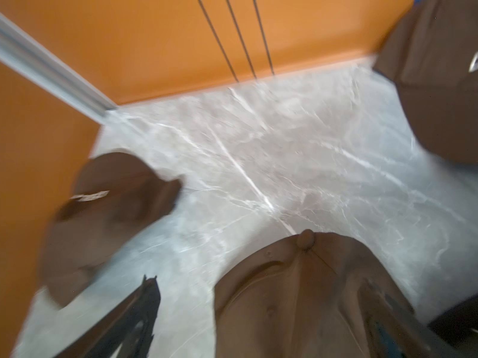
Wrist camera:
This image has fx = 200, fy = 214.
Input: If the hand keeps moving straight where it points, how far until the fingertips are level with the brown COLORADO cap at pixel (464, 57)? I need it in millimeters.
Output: Close to 192 mm.
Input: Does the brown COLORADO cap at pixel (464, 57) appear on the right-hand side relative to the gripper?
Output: Yes
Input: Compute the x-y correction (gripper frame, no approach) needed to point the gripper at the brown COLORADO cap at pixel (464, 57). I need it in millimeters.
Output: It's 227 mm right and 97 mm up in the gripper's frame.
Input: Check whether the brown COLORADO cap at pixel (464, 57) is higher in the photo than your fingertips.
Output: Yes.
